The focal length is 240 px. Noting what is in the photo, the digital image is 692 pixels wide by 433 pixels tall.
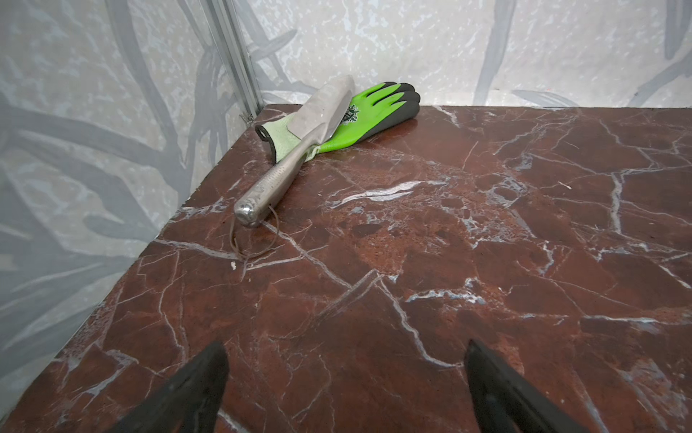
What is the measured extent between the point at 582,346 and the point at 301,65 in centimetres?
45.7

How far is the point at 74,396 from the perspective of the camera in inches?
6.26

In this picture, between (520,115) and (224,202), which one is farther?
(520,115)

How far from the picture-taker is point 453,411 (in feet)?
0.45

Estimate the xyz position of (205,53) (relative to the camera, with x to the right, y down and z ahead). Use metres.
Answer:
(-0.204, -0.223, 0.355)

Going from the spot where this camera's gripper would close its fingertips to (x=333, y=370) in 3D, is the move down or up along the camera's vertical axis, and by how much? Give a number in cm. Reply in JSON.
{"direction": "down", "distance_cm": 4.2}

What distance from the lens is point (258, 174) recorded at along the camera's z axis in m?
0.30

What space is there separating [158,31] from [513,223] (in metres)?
0.43

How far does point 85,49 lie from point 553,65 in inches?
21.48

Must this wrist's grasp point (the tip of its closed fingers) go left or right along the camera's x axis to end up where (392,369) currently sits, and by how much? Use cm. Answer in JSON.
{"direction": "right", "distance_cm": 3.1}

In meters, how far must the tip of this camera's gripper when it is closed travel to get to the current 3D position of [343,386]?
0.07

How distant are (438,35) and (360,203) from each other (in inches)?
10.61

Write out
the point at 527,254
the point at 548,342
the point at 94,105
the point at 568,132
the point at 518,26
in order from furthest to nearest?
1. the point at 518,26
2. the point at 568,132
3. the point at 94,105
4. the point at 527,254
5. the point at 548,342

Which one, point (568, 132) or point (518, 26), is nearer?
point (568, 132)

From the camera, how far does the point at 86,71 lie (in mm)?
228

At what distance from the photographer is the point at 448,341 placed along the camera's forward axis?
16.1 centimetres

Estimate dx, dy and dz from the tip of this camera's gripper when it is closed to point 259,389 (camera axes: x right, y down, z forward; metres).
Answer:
(-0.053, 0.051, 0.059)

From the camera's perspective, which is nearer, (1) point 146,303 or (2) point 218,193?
(1) point 146,303

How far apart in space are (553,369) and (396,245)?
121 millimetres

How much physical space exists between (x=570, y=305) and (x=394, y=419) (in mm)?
142

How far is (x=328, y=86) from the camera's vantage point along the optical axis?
38.1 centimetres

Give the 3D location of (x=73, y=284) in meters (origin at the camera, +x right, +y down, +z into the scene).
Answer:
(-0.254, 0.060, 0.226)

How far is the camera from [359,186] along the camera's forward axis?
26.6cm

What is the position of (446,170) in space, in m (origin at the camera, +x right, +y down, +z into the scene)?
(0.113, -0.047, 0.269)

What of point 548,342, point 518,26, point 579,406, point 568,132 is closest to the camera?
point 579,406

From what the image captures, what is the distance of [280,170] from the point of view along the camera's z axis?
25.9 centimetres

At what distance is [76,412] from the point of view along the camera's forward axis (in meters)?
0.15
